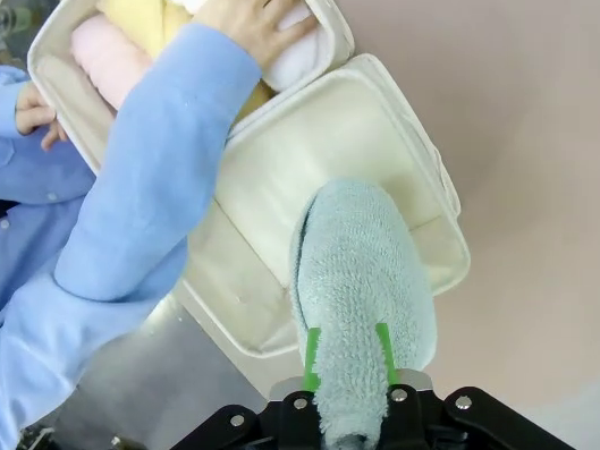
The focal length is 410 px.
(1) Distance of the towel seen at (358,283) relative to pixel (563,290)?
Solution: 47.8 cm
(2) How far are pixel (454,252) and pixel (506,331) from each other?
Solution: 24.0 cm
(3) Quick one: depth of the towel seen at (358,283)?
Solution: 15.8 cm
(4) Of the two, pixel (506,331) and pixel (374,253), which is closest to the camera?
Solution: Pixel (374,253)
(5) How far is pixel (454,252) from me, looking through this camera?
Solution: 39.3 cm
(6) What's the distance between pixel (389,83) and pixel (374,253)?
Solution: 30.0 cm
